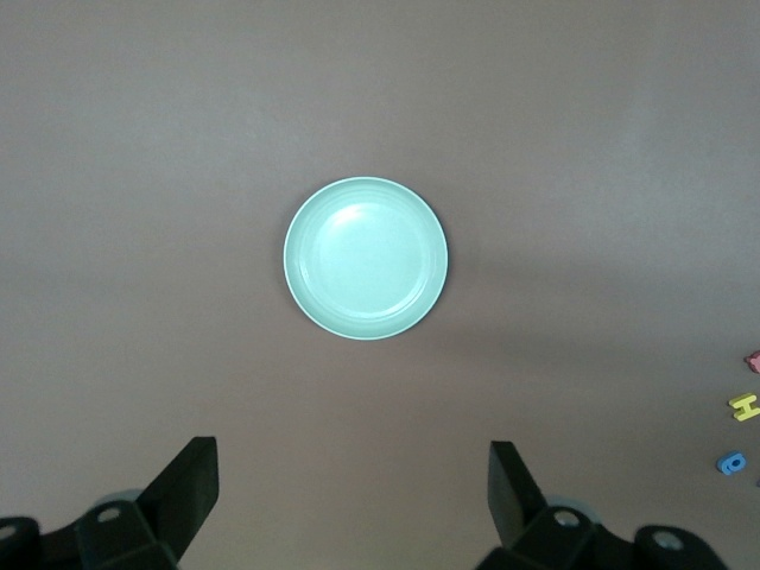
The vertical component of the mint plate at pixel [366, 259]'s offset from the gripper axis, in the wrist image, is 6cm up.
Along where the gripper points, the separation between its tips and the mint plate is 42cm.
